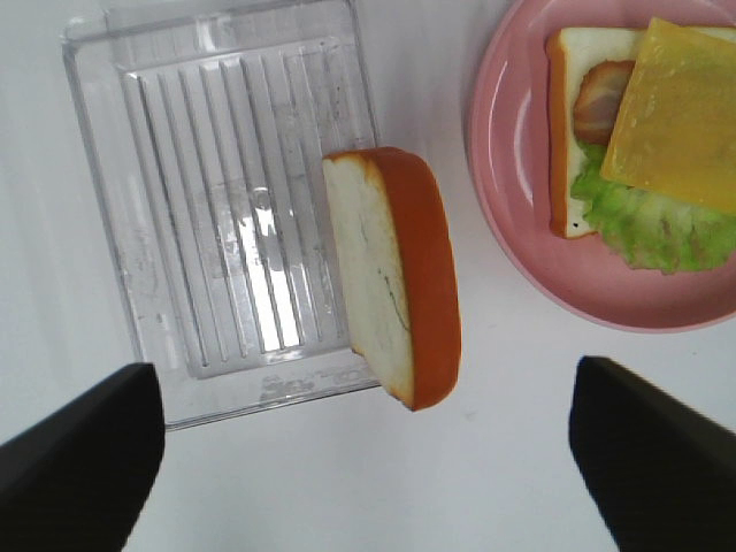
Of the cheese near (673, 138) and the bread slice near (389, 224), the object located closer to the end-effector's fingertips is the bread slice.
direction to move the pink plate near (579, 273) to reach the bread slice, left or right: left
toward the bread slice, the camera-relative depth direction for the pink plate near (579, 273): closer
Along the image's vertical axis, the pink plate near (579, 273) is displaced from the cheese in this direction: down.
